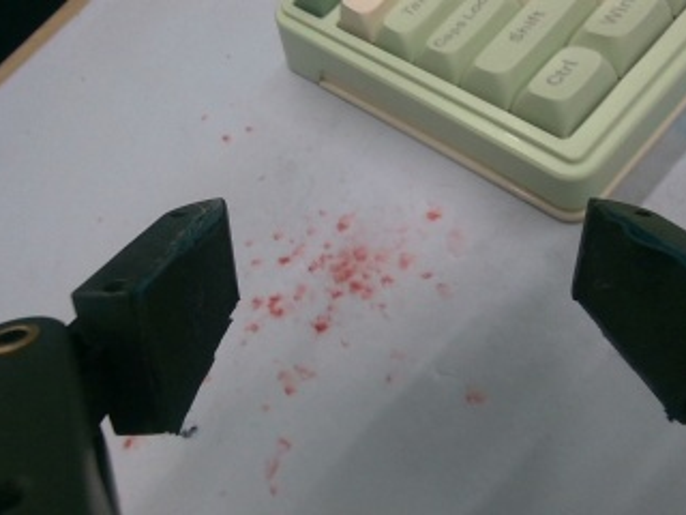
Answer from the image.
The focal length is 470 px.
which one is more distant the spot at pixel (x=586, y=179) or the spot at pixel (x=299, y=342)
The spot at pixel (x=299, y=342).
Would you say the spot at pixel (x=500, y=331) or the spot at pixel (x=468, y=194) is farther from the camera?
The spot at pixel (x=468, y=194).
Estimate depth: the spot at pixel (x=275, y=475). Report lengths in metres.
0.133m.
